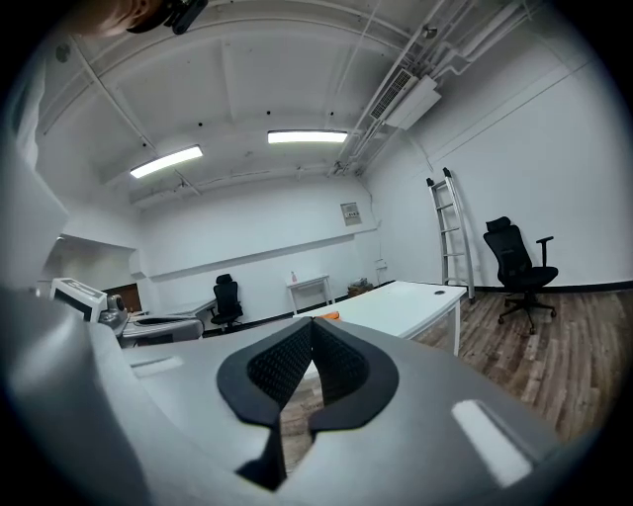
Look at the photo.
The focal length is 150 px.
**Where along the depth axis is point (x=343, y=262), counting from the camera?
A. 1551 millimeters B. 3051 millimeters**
B

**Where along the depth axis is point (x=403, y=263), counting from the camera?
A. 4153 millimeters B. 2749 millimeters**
B

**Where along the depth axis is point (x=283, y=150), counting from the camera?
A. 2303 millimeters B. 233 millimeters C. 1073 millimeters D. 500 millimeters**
A

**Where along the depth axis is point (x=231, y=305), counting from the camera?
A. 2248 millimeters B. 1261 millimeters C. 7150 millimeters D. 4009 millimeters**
A

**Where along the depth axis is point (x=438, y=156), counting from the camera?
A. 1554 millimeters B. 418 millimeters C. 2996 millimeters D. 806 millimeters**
A

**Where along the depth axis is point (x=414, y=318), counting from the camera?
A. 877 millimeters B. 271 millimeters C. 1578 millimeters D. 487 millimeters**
D

